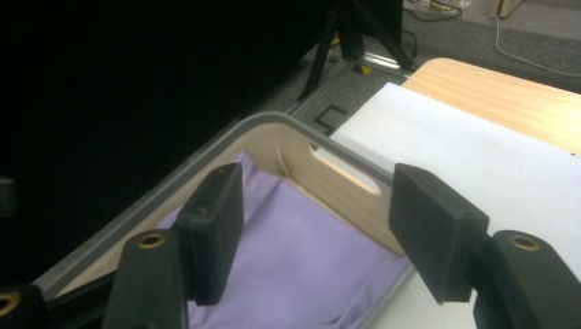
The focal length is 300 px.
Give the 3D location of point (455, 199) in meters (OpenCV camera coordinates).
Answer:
(0.043, 0.009, 0.077)

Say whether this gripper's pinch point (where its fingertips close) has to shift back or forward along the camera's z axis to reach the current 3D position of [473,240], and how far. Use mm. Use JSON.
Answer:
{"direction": "back", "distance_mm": 43}

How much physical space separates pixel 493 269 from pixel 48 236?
1.232 m

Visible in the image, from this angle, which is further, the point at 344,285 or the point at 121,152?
the point at 121,152

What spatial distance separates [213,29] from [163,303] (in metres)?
1.111

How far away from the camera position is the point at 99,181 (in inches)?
38.68

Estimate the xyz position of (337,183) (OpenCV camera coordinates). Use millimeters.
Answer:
(43, 17, 272)

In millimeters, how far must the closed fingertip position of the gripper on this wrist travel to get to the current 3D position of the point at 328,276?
164

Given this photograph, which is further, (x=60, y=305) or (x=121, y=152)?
(x=121, y=152)

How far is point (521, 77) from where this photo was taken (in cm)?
114.8

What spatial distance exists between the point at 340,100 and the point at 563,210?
45.18 inches

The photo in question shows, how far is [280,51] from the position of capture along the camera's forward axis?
4.267ft

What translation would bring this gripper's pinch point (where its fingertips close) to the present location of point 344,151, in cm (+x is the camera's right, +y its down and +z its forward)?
(3.3, -1.7, 11.7)

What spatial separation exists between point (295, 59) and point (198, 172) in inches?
48.50

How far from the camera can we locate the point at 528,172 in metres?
0.267

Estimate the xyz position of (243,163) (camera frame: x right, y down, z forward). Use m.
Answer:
(-0.044, -0.001, 0.284)

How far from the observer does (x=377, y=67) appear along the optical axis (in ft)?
4.574

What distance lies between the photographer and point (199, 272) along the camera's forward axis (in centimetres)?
7.2

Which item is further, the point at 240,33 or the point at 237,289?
the point at 240,33

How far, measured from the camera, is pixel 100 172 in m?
0.973

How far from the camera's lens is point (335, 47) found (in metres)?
1.507

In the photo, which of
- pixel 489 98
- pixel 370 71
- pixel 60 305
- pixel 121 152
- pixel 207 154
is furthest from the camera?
pixel 370 71

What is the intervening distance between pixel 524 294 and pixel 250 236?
9.73 inches

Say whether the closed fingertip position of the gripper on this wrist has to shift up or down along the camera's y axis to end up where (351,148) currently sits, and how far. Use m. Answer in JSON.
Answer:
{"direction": "up", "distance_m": 0.024}

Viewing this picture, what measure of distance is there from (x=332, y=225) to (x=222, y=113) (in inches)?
41.46

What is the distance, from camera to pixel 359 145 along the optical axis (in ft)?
1.110

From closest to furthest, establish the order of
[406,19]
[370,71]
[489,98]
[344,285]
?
[344,285]
[489,98]
[370,71]
[406,19]
